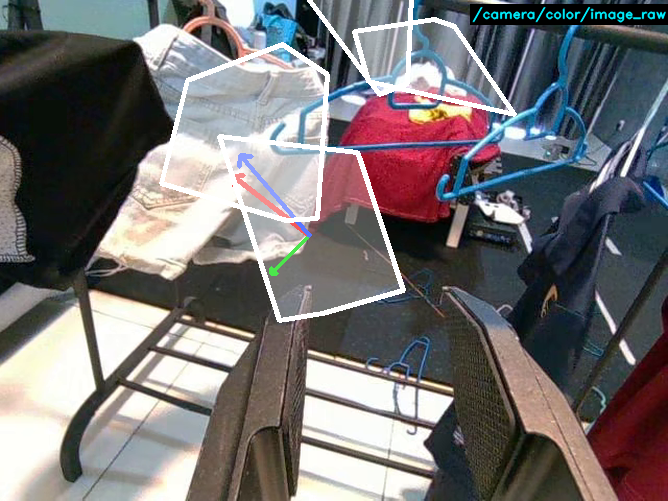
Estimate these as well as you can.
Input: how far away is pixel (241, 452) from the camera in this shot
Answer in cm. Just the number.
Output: 6.5
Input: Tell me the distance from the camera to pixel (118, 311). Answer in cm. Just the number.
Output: 111.6
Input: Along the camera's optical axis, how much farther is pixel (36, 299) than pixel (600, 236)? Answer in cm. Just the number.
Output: 51.6
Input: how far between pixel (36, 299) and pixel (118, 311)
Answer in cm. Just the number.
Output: 22.4
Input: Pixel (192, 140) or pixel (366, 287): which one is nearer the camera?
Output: pixel (192, 140)
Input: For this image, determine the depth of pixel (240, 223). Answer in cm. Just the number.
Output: 57.1
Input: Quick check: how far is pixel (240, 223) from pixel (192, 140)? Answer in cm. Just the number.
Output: 13.0
